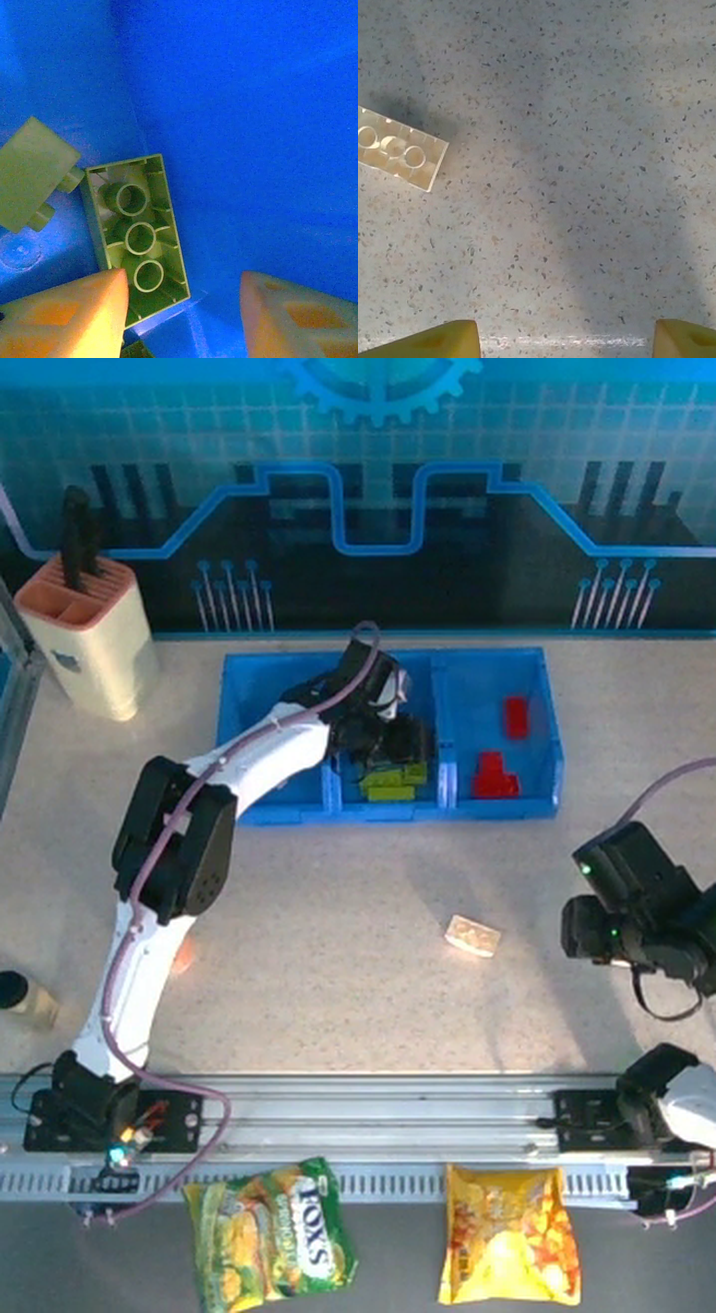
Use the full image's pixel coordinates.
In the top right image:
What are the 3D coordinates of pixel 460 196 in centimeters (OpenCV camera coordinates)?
(-4.9, 1.2, 27.4)

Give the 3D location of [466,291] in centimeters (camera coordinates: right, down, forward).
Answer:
(-4.4, 7.2, 27.3)

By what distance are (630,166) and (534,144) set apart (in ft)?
0.200

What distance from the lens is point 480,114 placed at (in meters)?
0.273

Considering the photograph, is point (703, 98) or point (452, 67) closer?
point (703, 98)

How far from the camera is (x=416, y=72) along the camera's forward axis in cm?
27.9

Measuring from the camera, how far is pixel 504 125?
0.889ft

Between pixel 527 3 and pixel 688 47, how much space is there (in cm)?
10.3

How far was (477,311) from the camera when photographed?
0.893 ft

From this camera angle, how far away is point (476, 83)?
27.4cm

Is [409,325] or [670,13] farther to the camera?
[409,325]

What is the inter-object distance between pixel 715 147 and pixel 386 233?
0.702ft

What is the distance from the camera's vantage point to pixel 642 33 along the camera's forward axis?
0.854 feet

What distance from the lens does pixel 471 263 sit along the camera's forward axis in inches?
10.75

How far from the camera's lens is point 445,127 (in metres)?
0.276

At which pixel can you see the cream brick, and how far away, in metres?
(391, 147), 0.258 metres

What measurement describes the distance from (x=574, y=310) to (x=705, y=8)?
0.203 metres
